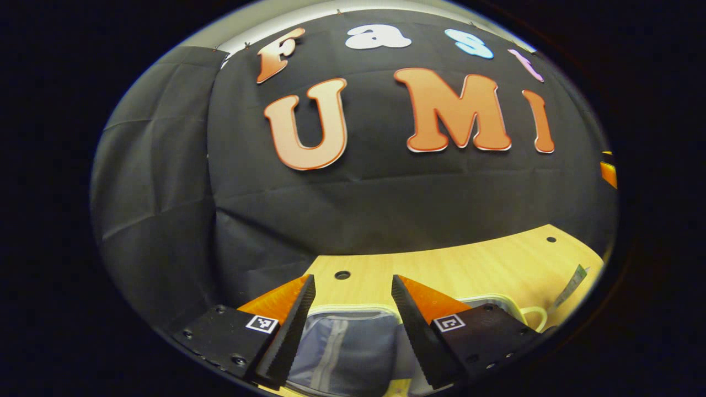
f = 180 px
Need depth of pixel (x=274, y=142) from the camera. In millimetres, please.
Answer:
526 mm.
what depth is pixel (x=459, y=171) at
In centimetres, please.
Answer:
46.9 cm.
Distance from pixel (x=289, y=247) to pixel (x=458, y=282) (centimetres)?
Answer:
63.4 cm.
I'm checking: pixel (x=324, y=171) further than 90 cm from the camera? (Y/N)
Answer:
N.
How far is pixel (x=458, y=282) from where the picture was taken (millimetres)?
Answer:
385 mm.
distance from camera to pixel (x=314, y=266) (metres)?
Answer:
0.593 m.
